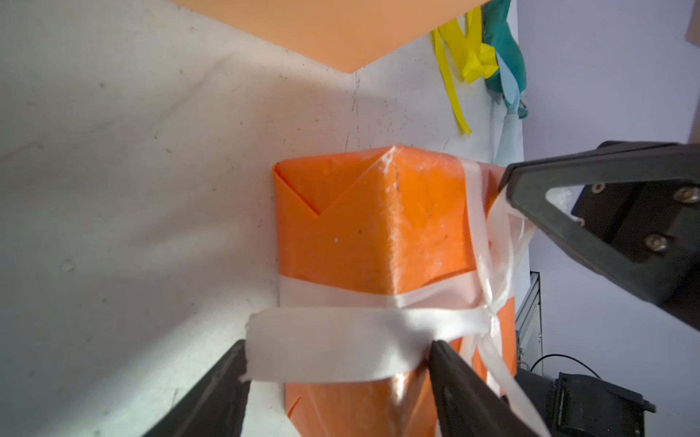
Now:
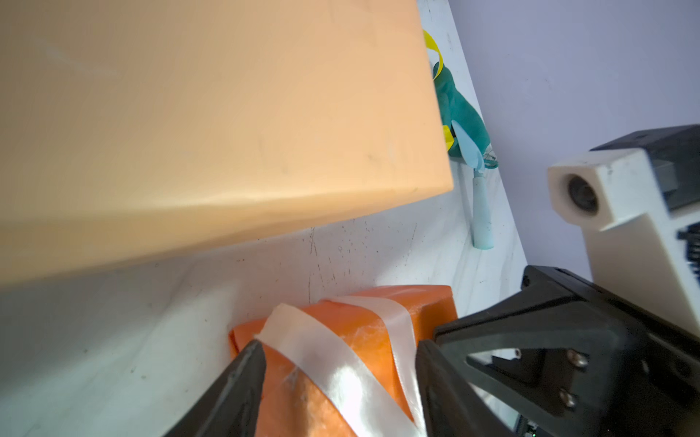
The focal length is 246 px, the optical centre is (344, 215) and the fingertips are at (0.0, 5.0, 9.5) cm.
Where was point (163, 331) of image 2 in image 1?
[193, 110]
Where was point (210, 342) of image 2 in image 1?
[243, 149]
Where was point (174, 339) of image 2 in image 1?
[205, 126]
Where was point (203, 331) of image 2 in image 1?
[236, 133]
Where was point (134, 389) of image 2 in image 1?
[156, 157]
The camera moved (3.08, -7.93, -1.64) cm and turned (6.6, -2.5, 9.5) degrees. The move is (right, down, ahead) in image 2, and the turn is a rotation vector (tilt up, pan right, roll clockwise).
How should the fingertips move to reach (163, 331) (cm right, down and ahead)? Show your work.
Same point in image 1: (193, 110)
Lens distortion: small
With the camera's turn undone = (193, 110) rotated by (-6.6, 2.5, -9.5) degrees = (200, 168)
Shift in y = 168 − 331 = -163 px
Pixels from centre = 168 − 215 = -47 px
Depth = (focal length × move down − pixels from centre × move ahead) ÷ shift = (246 × (-7.93) − (-47) × (-1.64)) ÷ (-163) = (-1950.78 − 77.08) ÷ (-163) = -2027.86 ÷ (-163) = 12.4 cm
Right of the camera ≈ -9.2 cm
Down from the camera ≈ 5.6 cm
Offset = (right, down, depth) − fingertips = (-9.2, 5.6, 12.4) − (0.0, 5.0, 9.5) = (-9.2, 0.6, 2.9) cm
Between the fingers? no
